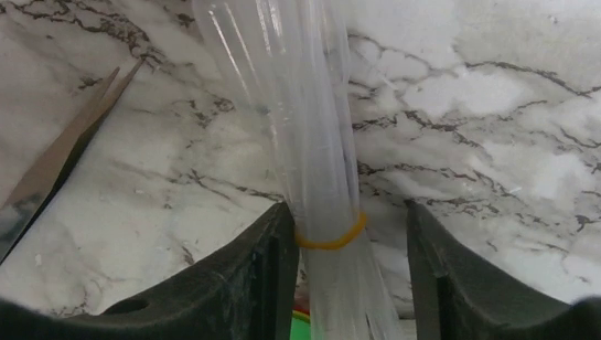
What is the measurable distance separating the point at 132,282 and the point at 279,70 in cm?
9.2

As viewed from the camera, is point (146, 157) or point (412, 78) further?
point (146, 157)

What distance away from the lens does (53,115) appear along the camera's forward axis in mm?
157

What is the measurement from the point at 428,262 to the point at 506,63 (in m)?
0.068

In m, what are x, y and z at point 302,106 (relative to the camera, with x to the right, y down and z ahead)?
(0.001, -0.018, 0.140)

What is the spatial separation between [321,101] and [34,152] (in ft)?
0.306

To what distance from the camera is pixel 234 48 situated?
0.458 ft

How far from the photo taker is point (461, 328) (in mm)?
56

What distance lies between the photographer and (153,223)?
6.50 inches

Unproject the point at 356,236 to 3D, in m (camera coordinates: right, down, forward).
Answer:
(0.018, 0.021, 0.152)

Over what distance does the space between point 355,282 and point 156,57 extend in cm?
9.2

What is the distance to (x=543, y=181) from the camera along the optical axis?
5.43 inches

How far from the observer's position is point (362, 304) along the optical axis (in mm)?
159

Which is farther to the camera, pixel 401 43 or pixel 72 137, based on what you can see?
pixel 72 137

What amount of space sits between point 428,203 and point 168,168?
8.2 centimetres

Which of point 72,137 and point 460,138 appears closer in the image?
point 460,138

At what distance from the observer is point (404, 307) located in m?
0.161

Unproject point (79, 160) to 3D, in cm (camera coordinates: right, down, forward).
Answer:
(-6.9, -0.3, 16.2)

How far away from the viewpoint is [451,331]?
0.063m

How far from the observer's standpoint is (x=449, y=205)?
0.146 meters
